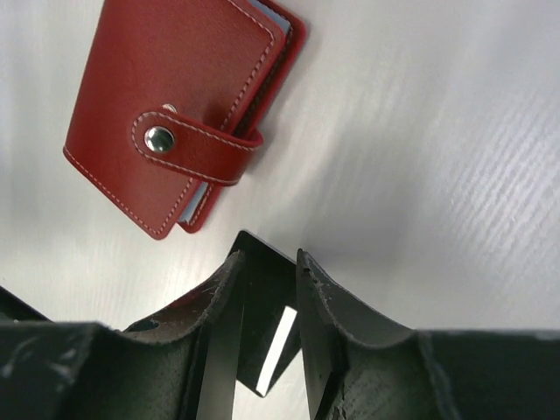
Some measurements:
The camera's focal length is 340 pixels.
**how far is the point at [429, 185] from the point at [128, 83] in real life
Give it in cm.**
Just about 12.4 cm.

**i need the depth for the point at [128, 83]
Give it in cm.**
I'd say 13.9 cm.

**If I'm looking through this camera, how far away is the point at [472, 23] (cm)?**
About 10.3 cm.

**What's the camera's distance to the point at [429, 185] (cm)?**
It's roughly 12.2 cm from the lens.

